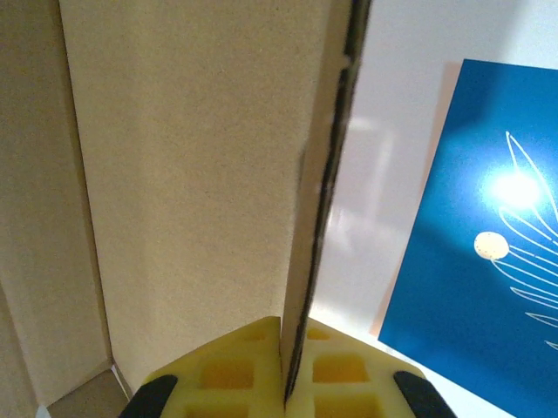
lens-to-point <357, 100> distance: 421 millimetres.
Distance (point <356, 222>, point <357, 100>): 168 millimetres.
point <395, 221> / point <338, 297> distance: 179 millimetres.
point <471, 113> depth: 356 millimetres.
